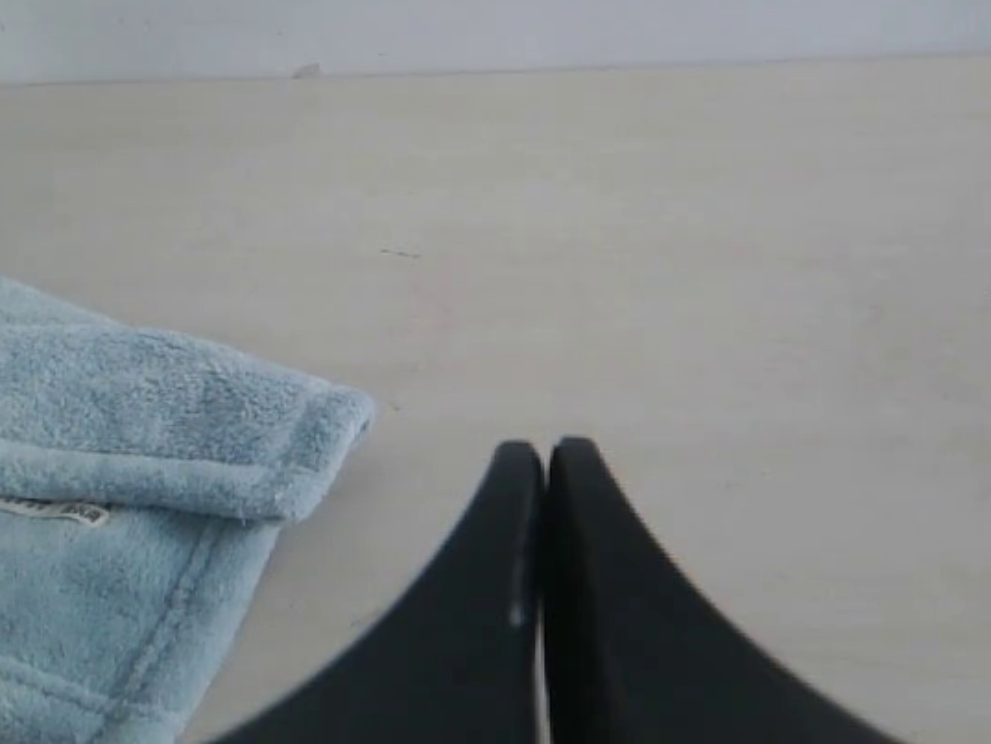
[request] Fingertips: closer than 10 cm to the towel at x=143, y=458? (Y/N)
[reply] N
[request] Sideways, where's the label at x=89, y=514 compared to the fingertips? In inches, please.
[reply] 6.3 in left
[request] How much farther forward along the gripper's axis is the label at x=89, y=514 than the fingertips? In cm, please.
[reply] 17.2 cm
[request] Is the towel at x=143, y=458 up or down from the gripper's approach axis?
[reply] down
